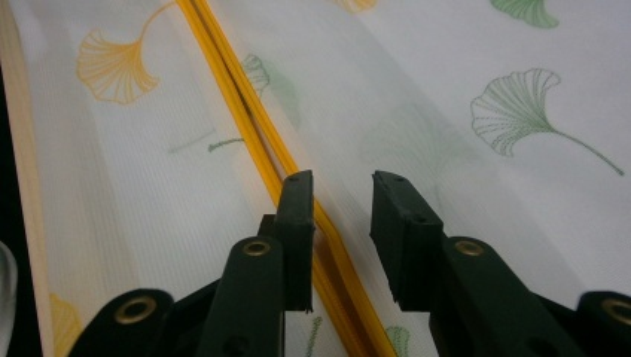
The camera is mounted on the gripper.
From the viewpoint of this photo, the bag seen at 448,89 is 14.2 centimeters away.
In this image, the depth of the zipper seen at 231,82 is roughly 14.2 centimeters.
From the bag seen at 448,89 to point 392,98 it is 2.6 centimeters.
